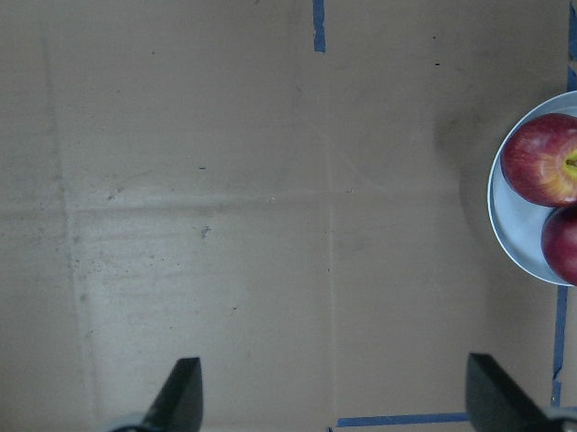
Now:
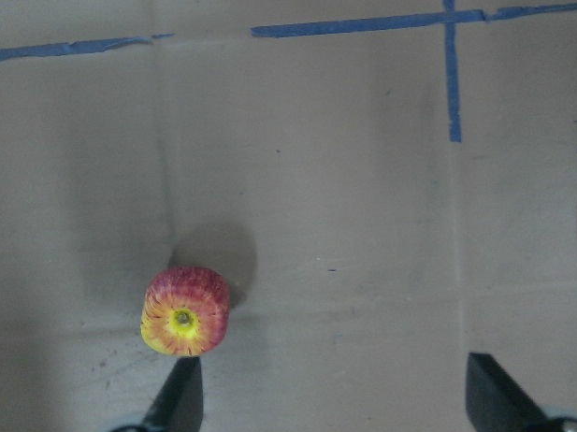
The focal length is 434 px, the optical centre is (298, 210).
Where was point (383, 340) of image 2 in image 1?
[249, 236]
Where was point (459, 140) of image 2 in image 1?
[323, 50]
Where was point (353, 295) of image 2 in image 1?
[221, 192]
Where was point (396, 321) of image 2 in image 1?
[261, 218]
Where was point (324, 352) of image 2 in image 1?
[194, 245]
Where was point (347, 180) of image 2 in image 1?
[216, 82]
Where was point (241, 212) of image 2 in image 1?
[118, 108]
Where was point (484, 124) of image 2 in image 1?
[346, 36]
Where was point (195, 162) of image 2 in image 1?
[75, 58]
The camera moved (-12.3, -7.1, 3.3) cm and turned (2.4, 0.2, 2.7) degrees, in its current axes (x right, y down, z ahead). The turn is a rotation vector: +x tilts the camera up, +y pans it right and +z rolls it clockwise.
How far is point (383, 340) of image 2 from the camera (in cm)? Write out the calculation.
Same point in image 1: (249, 236)
Lens distortion: small
Corrected for the turn = (249, 236) rotated by (-2.4, -0.2, -2.7) degrees = (249, 257)
Shift in x = 249 - 383 = -134 px
Pixels from centre = 249 - 298 = -49 px
Depth = (focal length · move right - pixels from centre · move ahead) / shift = (434 · (-12.3) - (-49) · 3.3) / (-134) = (-5338.2 - (-161.7)) / (-134) = -5176.5 / (-134) = 38.6 cm
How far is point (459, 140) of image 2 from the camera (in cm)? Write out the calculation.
Same point in image 1: (323, 50)
Lens distortion: small
Corrected for the turn = (323, 50) rotated by (-2.4, -0.2, -2.7) degrees = (314, 69)
Shift in x = 314 - 459 = -145 px
Pixels from centre = 314 - 298 = 16 px
Depth = (focal length · move right - pixels from centre · move ahead) / shift = (434 · (-12.3) - 16 · 3.3) / (-145) = (-5338.2 - 52.8) / (-145) = -5391 / (-145) = 37.2 cm
